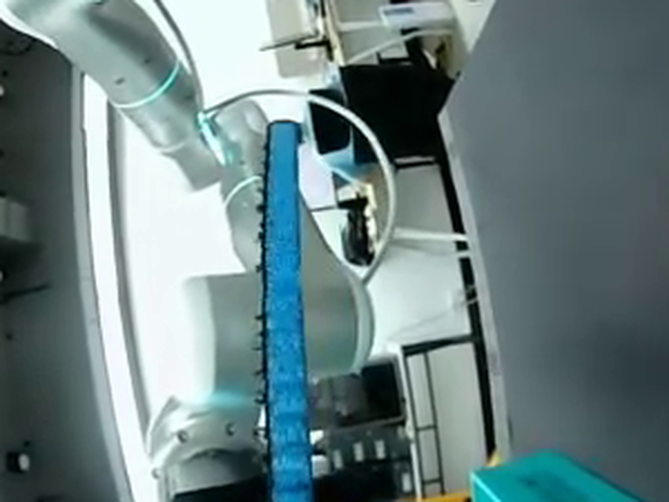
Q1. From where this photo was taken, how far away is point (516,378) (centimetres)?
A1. 77.7 centimetres

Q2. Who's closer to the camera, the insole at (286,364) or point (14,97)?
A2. The insole at (286,364)

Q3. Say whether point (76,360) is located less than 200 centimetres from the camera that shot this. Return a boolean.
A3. False

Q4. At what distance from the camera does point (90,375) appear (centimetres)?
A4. 276.9 centimetres

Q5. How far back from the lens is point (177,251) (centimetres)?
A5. 321.5 centimetres

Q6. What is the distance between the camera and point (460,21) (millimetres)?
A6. 2569 millimetres

